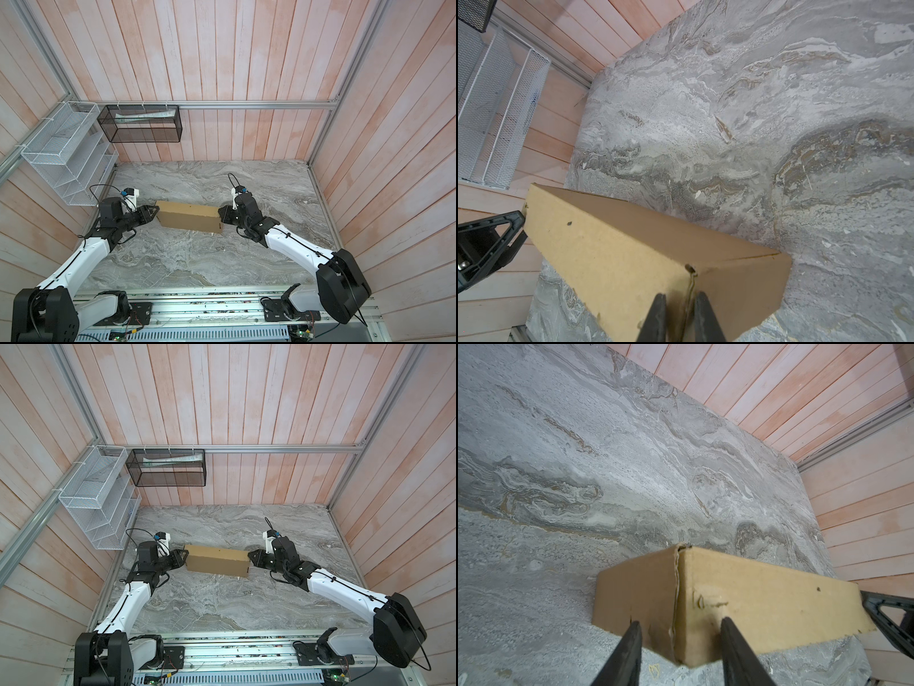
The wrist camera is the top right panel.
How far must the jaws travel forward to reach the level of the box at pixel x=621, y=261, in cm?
2.8 cm
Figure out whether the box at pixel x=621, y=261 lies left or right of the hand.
Left
